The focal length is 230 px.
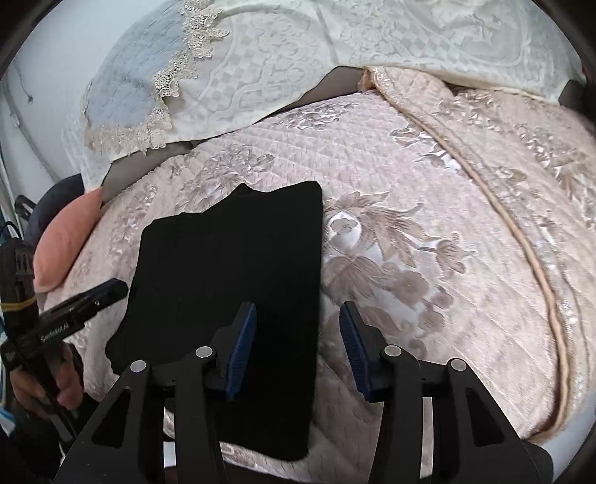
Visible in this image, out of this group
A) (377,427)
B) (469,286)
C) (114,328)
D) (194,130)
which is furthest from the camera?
(194,130)

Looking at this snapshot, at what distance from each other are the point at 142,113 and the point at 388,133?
67.5cm

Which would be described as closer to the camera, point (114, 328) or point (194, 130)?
point (114, 328)

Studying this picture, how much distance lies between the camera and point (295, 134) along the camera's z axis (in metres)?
0.341

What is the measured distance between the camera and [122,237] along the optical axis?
0.415m

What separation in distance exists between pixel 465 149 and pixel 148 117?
2.459 ft

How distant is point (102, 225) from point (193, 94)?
48.1 centimetres

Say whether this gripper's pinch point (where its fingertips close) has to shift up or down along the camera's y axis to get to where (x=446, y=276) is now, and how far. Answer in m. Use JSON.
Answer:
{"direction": "up", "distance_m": 0.019}

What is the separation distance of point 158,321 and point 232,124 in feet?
1.581

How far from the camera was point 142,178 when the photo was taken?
0.616 meters

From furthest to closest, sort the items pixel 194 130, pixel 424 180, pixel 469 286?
pixel 194 130, pixel 424 180, pixel 469 286

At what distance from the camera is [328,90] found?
0.408m

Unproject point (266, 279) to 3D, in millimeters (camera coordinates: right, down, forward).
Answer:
(-22, 22, 173)

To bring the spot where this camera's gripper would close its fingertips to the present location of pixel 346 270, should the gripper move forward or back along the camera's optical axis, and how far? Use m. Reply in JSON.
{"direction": "forward", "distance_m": 0.029}

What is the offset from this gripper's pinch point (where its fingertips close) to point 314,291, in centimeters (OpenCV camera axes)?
(1.1, -0.8, 2.6)

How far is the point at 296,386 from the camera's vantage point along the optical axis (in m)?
0.122

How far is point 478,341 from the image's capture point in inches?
3.77

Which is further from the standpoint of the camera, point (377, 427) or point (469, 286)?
point (469, 286)

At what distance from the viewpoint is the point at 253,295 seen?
6.65 inches

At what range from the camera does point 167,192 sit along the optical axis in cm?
42.4

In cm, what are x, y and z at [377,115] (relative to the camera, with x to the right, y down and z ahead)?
(12.6, -20.8, 29.5)

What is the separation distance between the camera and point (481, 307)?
0.105 meters

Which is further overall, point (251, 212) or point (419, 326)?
point (251, 212)

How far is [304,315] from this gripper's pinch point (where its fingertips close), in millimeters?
20

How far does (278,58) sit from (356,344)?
0.537m

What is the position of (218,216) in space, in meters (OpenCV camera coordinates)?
(-0.084, -0.036, 0.234)

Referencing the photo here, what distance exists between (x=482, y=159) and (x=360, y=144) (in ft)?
0.494
